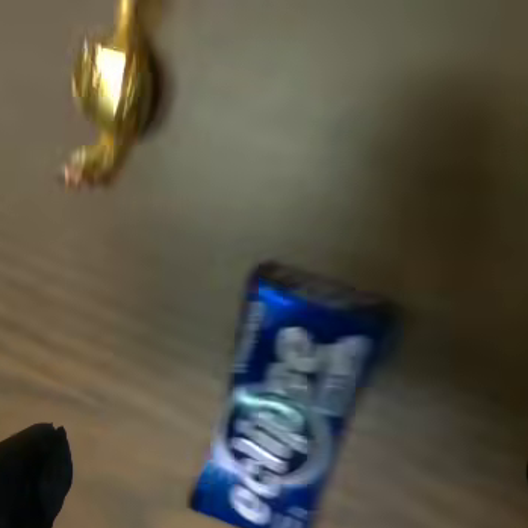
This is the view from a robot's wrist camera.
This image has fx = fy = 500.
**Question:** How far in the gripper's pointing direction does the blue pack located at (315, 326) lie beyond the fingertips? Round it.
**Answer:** about 5 cm

